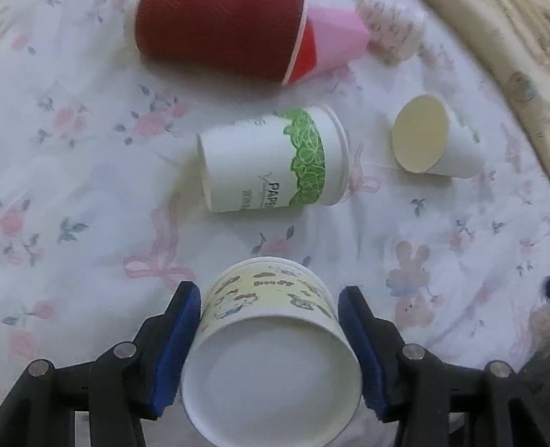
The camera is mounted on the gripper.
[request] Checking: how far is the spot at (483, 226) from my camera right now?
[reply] 11.4 in.
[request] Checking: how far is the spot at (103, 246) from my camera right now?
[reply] 7.1 in.
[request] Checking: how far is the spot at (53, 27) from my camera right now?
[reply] 7.3 in.
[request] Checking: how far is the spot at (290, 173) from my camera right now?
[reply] 6.9 in.
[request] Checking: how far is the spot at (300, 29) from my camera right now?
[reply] 7.0 in.
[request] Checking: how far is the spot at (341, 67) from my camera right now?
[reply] 10.8 in.
